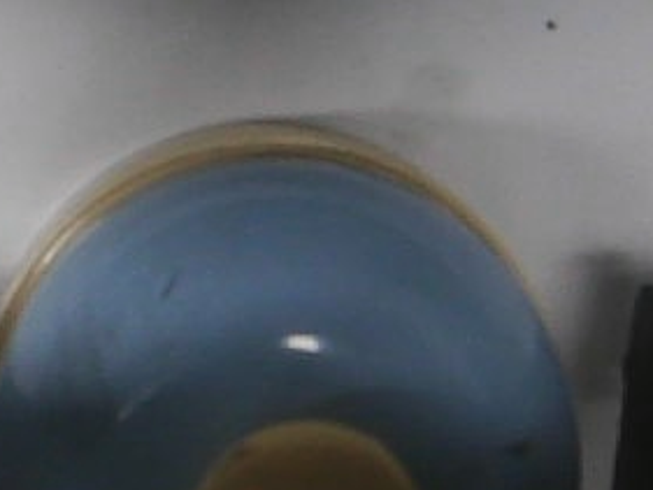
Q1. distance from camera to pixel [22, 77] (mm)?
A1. 130

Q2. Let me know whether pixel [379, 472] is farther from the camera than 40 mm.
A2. yes

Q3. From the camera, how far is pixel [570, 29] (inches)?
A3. 5.5

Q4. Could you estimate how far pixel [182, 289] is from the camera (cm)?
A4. 10.2

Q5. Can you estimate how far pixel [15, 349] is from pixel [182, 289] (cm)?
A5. 1.8

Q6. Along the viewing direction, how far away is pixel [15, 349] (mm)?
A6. 106

